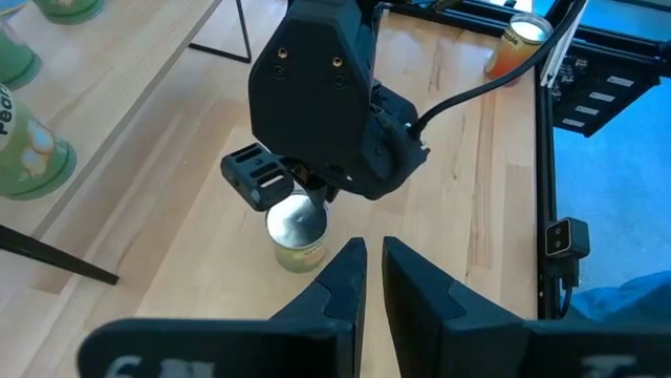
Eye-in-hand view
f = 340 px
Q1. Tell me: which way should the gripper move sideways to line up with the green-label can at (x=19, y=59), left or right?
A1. Left.

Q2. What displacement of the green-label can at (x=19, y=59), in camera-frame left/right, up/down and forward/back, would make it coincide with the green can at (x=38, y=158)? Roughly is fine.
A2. Right by 76 mm, down by 106 mm, back by 65 mm.

